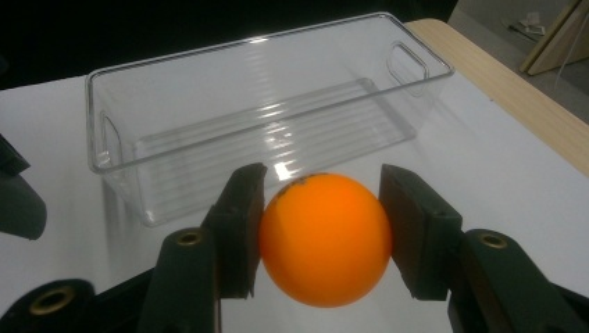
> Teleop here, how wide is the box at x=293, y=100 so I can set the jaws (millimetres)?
119 millimetres.
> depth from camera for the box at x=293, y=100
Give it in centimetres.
31.1 centimetres.
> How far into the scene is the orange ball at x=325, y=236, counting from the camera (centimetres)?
6.6 centimetres.
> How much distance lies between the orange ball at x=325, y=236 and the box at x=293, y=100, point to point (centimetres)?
25.9 centimetres.
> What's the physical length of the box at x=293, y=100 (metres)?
0.245 metres.
